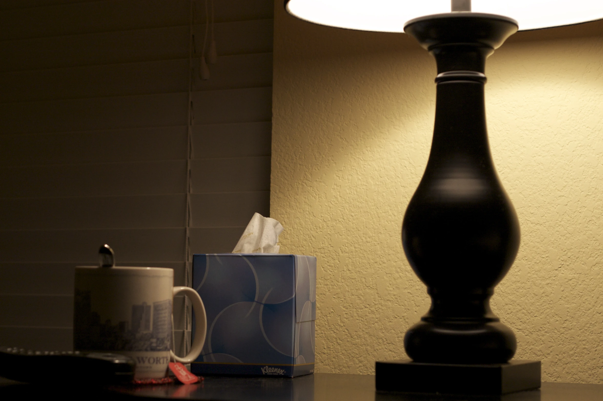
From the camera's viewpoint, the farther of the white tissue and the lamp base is the white tissue.
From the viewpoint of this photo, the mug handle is 99.4 centimetres away.
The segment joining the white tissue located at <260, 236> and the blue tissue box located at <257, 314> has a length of 11.0 centimetres.
